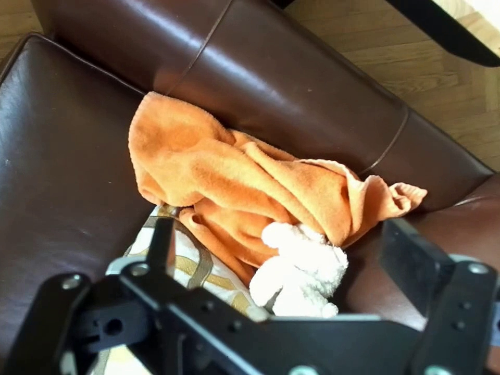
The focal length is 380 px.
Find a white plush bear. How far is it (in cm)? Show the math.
Pixel: (300, 274)
Opposite edges: (263, 264), (341, 280)
Size in the image = sqrt((341 - 263)^2 + (280 - 264)^2) = 80 px
Real size: about 10.6 cm
Depth = focal length * real size / size in the image = 380 * 10.6 / 80 = 50.4 cm
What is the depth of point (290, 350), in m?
0.07
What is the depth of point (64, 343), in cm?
8.6
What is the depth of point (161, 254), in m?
0.13
